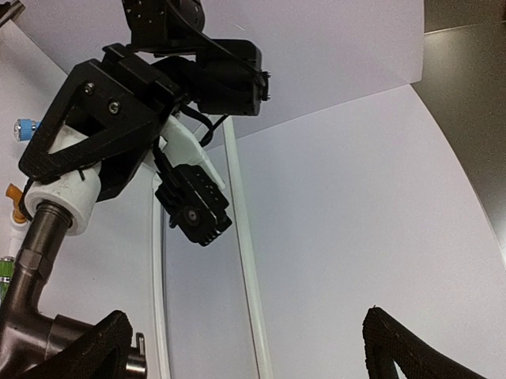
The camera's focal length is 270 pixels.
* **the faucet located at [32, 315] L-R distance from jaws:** left 9.3 cm
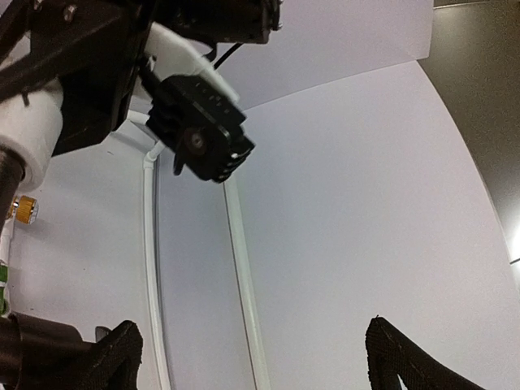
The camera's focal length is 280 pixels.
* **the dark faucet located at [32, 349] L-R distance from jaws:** left 6.7 cm
